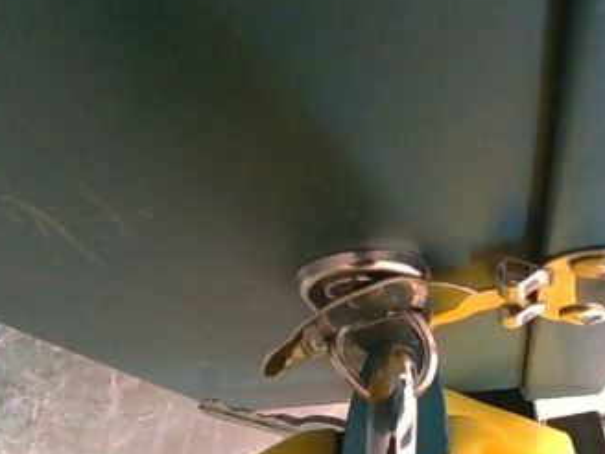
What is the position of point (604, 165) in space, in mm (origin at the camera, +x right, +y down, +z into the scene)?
(25, -5, 59)

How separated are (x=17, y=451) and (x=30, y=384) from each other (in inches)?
0.55

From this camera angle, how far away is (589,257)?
0.072 metres

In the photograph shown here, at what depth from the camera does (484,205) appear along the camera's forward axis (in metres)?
0.066

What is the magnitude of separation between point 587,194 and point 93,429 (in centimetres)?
14.9

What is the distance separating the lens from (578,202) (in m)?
0.064

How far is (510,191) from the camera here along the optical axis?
2.50 inches

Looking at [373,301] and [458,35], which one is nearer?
[458,35]

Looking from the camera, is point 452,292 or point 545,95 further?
point 452,292

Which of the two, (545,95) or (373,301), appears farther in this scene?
(373,301)

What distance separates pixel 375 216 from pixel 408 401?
0.017 meters

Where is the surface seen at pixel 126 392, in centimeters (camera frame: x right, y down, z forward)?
(-4.4, 4.2, 19.2)

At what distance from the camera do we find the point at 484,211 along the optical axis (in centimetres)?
6.7

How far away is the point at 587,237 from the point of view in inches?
2.77

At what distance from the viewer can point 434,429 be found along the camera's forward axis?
0.264 feet

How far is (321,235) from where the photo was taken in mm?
72
